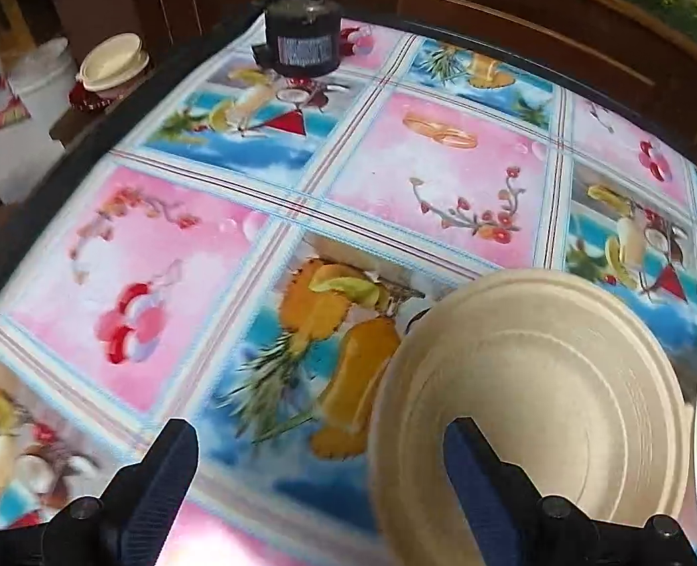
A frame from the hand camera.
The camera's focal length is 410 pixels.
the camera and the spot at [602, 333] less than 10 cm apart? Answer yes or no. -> no
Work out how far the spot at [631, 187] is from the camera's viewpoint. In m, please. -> Roughly 0.264 m.
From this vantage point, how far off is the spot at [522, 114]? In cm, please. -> Estimated at 29.3 cm.
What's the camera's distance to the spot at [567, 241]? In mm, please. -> 232 mm, roughly.
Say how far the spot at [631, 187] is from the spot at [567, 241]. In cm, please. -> Around 10.5 cm, point to point.
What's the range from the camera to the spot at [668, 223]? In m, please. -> That's 0.250 m.
